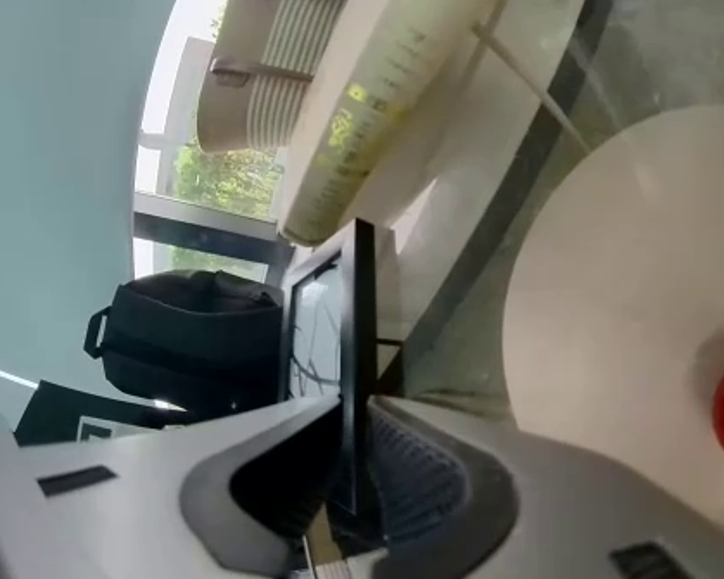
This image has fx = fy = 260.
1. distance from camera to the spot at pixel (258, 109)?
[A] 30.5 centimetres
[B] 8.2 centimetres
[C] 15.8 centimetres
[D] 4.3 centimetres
[A]
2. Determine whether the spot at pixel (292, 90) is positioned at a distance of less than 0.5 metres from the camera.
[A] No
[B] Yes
[B]
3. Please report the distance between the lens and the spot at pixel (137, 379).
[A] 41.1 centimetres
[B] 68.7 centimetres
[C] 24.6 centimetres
[A]
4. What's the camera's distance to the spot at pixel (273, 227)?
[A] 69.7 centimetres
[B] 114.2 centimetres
[A]
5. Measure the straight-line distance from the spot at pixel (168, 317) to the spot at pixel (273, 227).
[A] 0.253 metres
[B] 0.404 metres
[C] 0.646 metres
[B]
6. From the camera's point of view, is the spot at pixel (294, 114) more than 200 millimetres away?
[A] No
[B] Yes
[B]
